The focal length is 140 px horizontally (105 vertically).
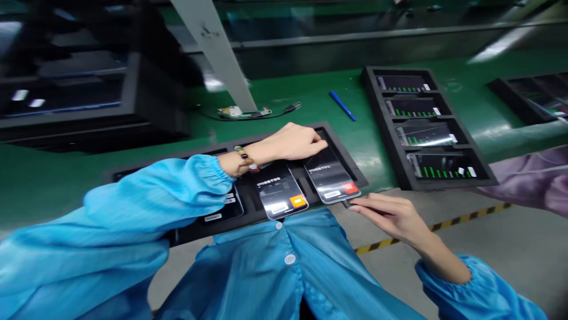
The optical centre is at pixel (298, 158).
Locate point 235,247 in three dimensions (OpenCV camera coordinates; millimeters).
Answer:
(-134, 251, 294)

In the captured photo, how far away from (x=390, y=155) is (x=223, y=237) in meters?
0.550

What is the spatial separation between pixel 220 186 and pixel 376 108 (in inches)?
17.55

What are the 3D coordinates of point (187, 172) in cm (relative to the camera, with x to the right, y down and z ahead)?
(-12.0, 2.0, 14.9)

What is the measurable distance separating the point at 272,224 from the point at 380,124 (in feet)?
1.496

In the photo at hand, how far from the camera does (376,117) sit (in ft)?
1.259

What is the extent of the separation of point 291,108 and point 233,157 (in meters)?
0.266

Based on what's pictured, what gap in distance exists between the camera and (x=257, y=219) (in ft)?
0.851

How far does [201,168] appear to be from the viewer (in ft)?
0.559

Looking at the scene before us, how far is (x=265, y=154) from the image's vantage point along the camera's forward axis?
0.669ft

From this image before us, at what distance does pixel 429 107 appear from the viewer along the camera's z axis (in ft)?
1.308

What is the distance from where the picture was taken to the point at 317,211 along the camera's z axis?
17.40 inches

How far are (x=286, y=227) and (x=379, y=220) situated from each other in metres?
0.215

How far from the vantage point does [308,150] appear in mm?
233

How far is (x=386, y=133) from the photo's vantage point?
0.355 metres

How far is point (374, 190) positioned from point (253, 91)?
0.482 metres

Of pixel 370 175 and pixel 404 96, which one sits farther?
pixel 404 96

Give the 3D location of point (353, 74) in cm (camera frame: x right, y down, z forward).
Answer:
(17.8, -36.4, 44.9)

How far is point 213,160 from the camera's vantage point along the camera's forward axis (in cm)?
18.4
